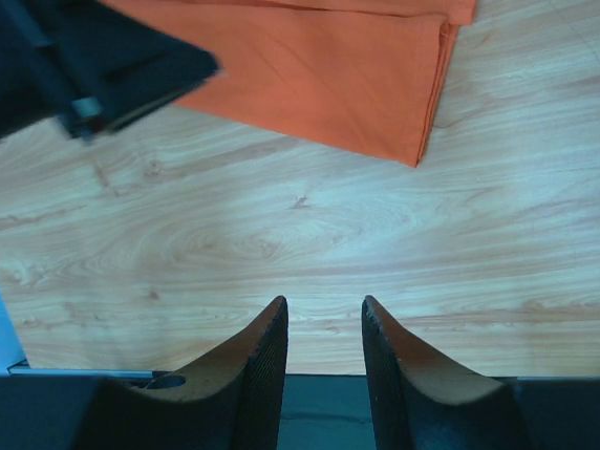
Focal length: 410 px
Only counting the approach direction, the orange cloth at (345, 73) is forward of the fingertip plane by 28.3 cm.
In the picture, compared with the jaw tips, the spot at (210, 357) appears lower.
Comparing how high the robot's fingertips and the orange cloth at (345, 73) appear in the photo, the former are lower.
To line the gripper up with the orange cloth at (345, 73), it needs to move 1.7 cm to the right.
